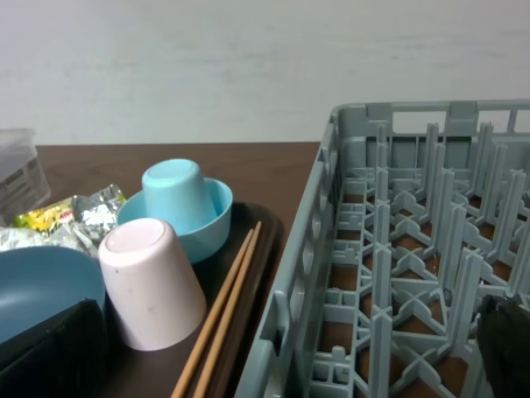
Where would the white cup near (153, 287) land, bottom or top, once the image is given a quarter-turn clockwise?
Top
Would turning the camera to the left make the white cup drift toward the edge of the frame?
No
